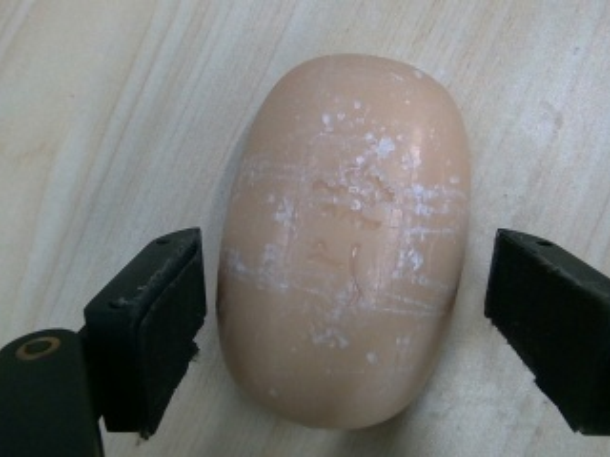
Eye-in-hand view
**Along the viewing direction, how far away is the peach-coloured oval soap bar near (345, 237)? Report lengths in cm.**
~9.1 cm.

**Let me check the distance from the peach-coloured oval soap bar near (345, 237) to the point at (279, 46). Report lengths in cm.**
~6.6 cm.

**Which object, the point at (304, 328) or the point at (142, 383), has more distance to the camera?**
The point at (304, 328).

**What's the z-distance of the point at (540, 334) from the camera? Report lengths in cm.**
~7.8 cm.

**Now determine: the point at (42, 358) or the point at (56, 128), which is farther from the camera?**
The point at (56, 128).

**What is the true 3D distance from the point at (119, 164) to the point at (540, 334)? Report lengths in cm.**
~11.7 cm.

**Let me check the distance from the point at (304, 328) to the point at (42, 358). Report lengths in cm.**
~4.8 cm.

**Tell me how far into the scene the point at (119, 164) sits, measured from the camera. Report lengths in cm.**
~12.3 cm.

